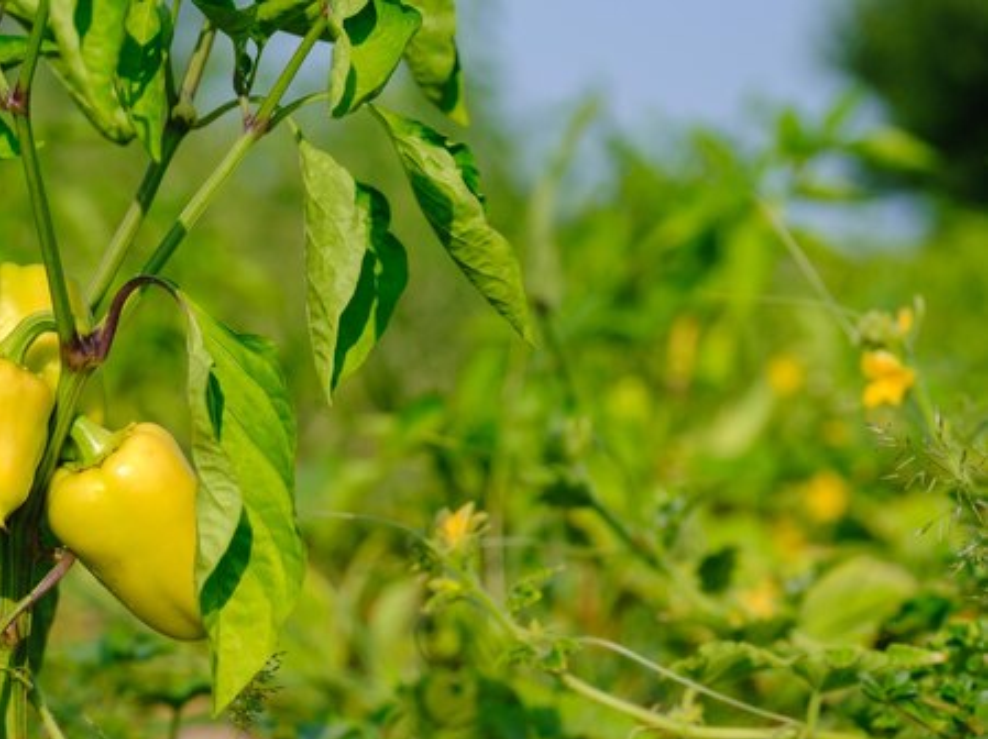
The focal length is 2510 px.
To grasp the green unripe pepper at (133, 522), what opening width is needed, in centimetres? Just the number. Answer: 5.8
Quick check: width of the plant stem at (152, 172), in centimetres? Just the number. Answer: 0.8
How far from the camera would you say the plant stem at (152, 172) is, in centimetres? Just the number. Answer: 107.5
